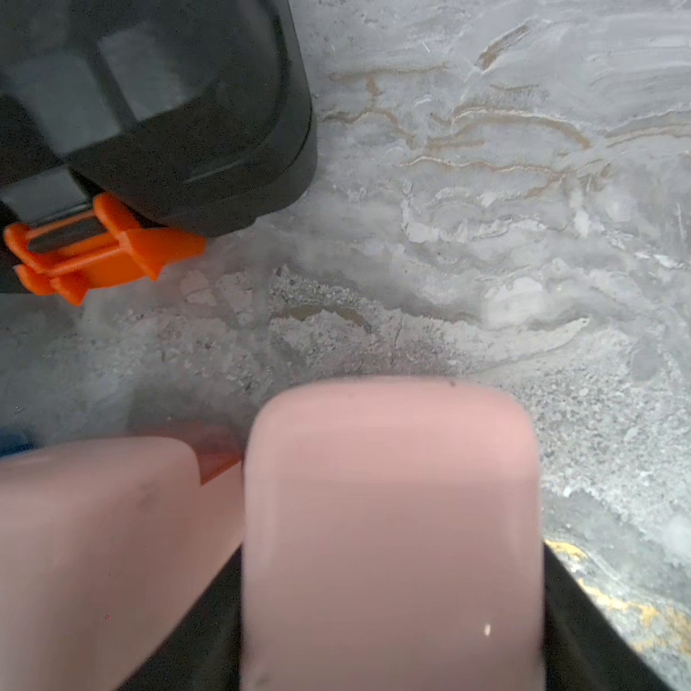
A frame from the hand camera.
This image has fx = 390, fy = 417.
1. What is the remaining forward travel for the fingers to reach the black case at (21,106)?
around 3.0 cm
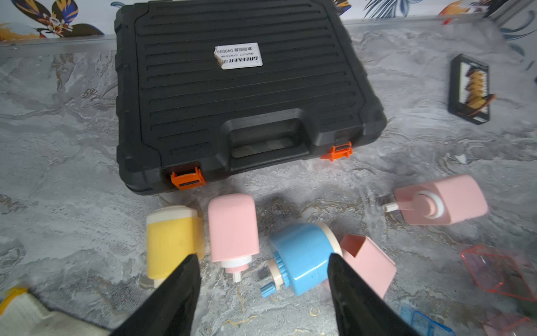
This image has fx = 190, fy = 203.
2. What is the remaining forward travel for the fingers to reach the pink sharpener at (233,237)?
around 8.3 cm
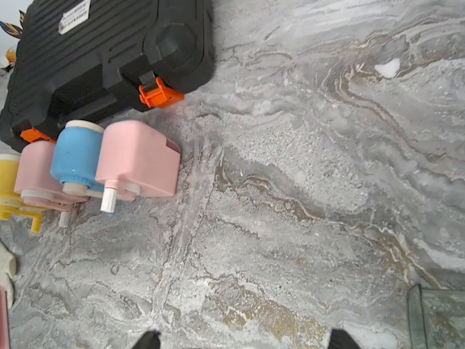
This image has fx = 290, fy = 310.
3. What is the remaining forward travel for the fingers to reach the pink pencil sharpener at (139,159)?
around 21.5 cm
